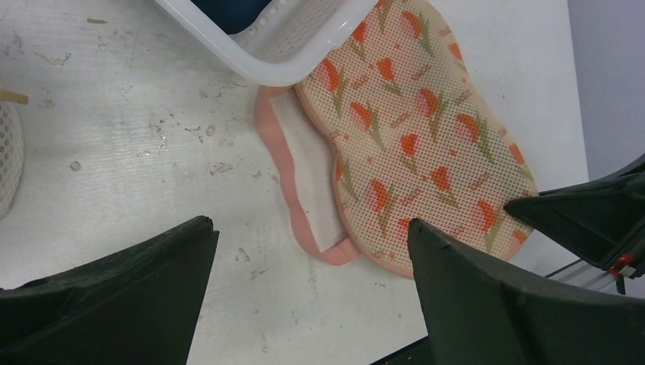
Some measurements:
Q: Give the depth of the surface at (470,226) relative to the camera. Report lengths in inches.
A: 12.1 inches.
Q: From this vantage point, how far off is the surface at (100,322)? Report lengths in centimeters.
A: 7.4 centimeters.
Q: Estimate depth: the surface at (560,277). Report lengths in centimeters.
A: 53.0 centimeters.
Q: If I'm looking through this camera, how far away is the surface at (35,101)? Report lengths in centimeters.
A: 22.6 centimeters.
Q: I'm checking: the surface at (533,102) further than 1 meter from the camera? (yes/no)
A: No.
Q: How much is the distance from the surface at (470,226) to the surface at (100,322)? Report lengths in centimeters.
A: 30.2 centimeters.
